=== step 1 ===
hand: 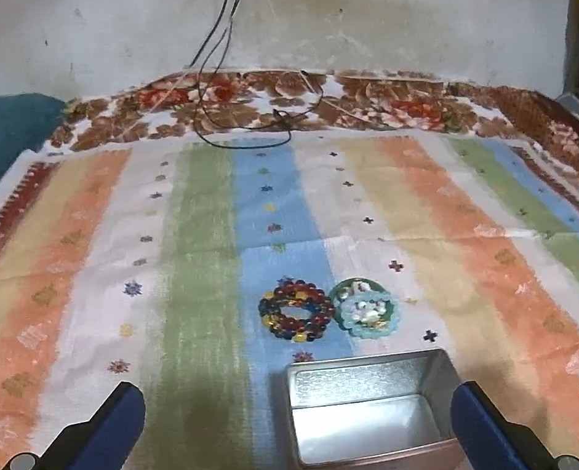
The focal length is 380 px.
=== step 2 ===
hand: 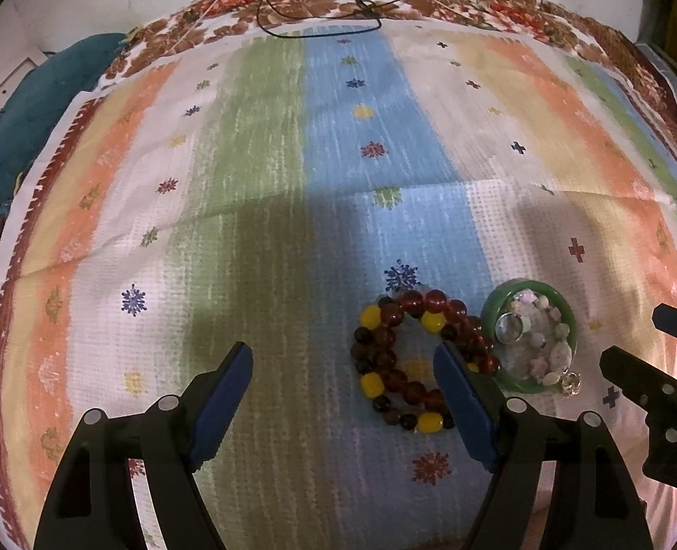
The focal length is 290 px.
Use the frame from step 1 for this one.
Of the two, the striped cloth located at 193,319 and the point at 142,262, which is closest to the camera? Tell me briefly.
the striped cloth located at 193,319
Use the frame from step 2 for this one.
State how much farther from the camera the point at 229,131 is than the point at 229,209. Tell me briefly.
Estimated 4.0 cm.
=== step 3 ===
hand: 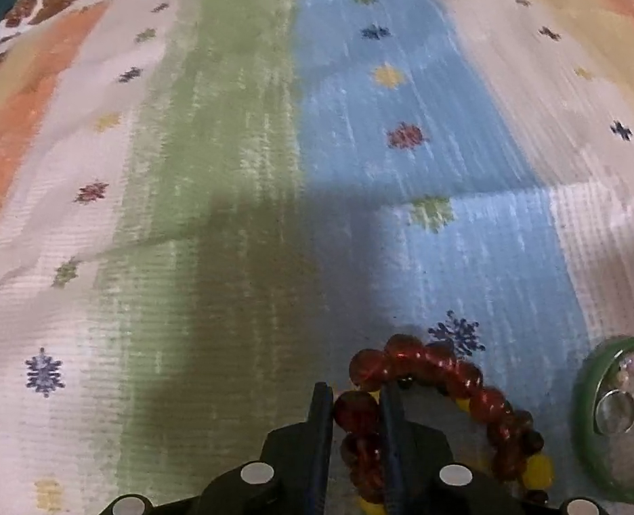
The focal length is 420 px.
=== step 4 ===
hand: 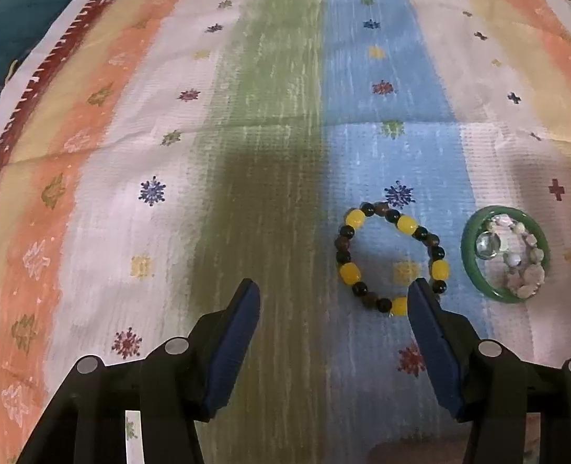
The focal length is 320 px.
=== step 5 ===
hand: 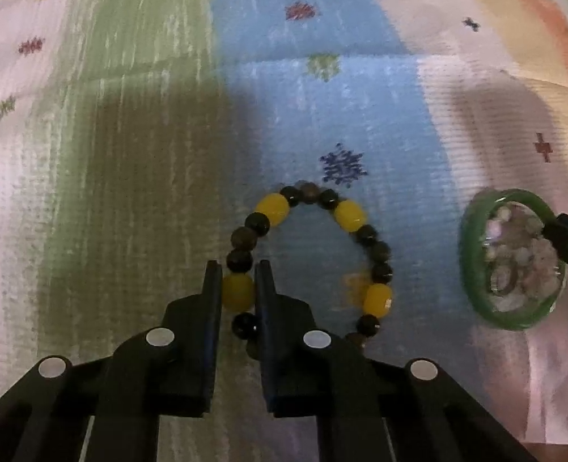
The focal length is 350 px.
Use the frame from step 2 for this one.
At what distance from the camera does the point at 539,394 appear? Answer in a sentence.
The point at 539,394 sits about 13.9 cm away.
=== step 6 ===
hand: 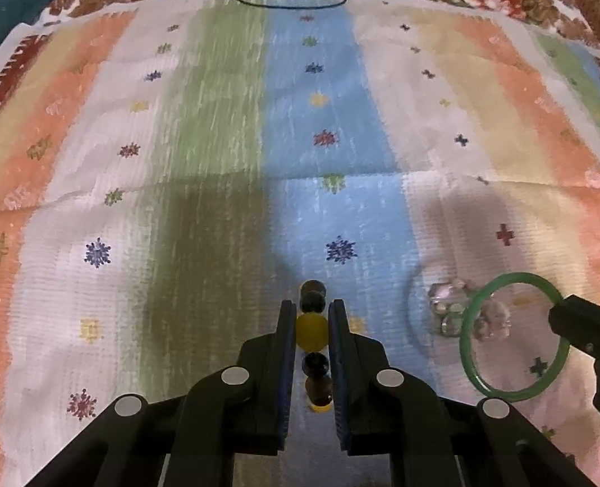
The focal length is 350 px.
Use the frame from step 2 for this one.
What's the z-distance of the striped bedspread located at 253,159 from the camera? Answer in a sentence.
That's 22.8 cm.
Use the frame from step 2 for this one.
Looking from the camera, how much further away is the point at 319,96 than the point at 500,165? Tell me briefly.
by 5.3 cm
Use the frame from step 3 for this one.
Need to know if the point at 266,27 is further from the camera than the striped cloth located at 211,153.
Yes
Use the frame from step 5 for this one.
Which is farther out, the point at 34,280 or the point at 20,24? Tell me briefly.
Probably the point at 20,24.
